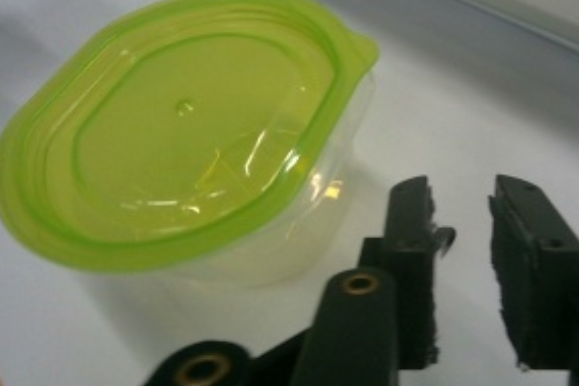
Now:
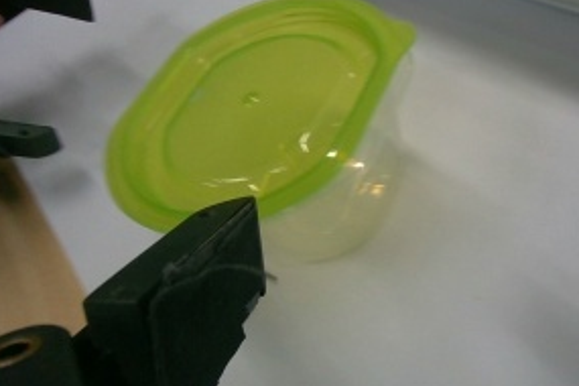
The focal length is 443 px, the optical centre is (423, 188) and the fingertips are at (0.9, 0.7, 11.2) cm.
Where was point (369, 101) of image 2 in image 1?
[324, 122]
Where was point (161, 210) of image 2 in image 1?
[63, 236]
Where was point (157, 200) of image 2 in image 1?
[61, 222]
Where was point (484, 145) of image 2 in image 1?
[442, 167]
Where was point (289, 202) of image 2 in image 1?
[239, 233]
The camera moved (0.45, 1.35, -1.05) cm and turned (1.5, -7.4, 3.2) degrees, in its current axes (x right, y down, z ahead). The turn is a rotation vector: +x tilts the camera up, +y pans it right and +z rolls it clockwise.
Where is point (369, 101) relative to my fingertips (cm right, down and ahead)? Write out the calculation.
Same point in image 1: (324, 122)
Lens distortion: small
Without the rotation = (324, 122) rotated by (-1.5, 7.4, -3.2) degrees = (380, 139)
Shift in y = 139 - 101 = 38 px
Pixels from centre = 139 - 188 = -49 px
Depth = (focal length * move down - pixels from centre * move ahead) / shift = (443 * 1.35 - (-49) * (-1.05)) / 38 = (598.05 - 51.45) / 38 = 546.6 / 38 = 14.4 cm
Right of the camera = (x - centre x) * depth / focal length = (369 - 423) * 14.4 / 443 = -1.8 cm
Down from the camera = (y - centre y) * depth / focal length = (101 - 188) * 14.4 / 443 = -2.8 cm
Offset = (right, down, depth) - fingertips = (-1.8, -2.8, 14.4) - (0.9, 0.7, 11.2) = (-2.7, -3.5, 3.2) cm
Between the fingers? no
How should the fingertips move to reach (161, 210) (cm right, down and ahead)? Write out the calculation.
Same point in image 1: (63, 236)
Lens distortion: small
Without the rotation = (63, 236) rotated by (-1.5, 7.4, -3.2) degrees = (152, 260)
Shift in y = 260 - 210 = 50 px
Pixels from centre = 260 - 188 = 72 px
Depth = (focal length * move down - pixels from centre * move ahead) / shift = (443 * 1.35 - 72 * (-1.05)) / 50 = (598.05 - (-75.6)) / 50 = 673.65 / 50 = 13.5 cm
Right of the camera = (x - centre x) * depth / focal length = (161 - 423) * 13.5 / 443 = -8.0 cm
Down from the camera = (y - centre y) * depth / focal length = (210 - 188) * 13.5 / 443 = 0.7 cm
Offset = (right, down, depth) - fingertips = (-8.0, 0.7, 13.5) - (0.9, 0.7, 11.2) = (-8.9, 0.0, 2.3) cm
Between the fingers? no
